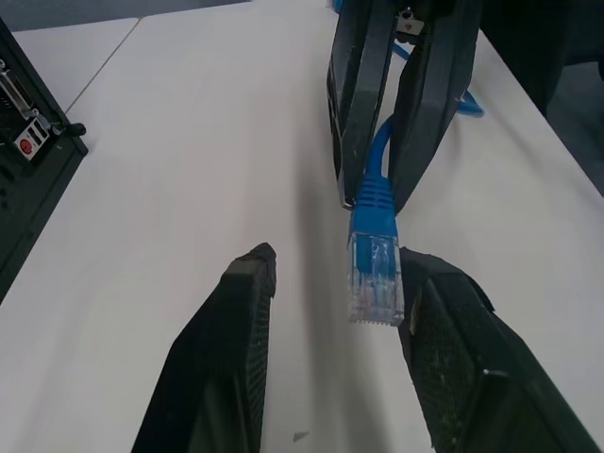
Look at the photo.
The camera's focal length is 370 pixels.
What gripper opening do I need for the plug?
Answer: 1.1 centimeters.
